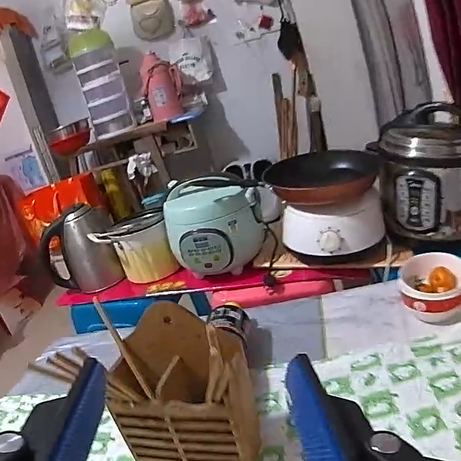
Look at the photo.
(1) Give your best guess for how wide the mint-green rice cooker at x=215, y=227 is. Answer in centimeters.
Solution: 20.7
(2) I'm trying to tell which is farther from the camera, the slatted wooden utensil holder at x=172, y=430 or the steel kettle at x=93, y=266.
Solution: steel kettle
